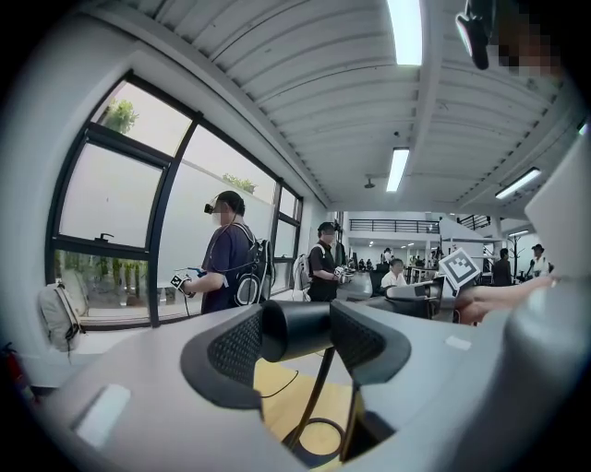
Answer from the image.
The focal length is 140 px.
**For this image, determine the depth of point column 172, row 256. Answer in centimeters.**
106.5

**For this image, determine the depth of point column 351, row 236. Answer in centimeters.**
456.7

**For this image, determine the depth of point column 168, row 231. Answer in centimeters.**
103.0

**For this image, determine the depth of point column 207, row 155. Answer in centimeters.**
130.7

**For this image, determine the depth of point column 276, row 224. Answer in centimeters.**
243.4

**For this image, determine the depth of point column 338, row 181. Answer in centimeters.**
294.8

